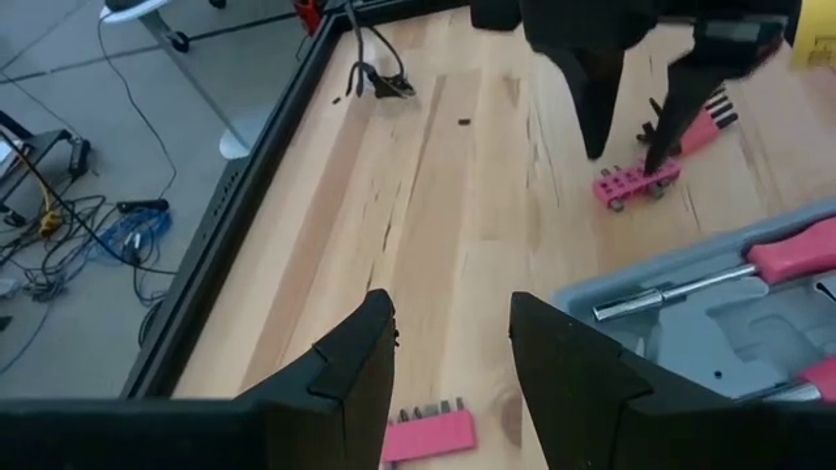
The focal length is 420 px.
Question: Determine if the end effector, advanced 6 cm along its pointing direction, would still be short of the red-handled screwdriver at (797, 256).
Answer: yes

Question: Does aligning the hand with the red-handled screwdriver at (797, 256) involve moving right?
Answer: yes

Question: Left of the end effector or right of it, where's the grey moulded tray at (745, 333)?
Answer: I'm going with right.

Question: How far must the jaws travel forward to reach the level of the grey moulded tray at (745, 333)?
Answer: About 72 mm.

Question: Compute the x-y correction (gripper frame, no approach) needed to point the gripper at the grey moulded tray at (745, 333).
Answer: Go 141 mm right and 53 mm down.

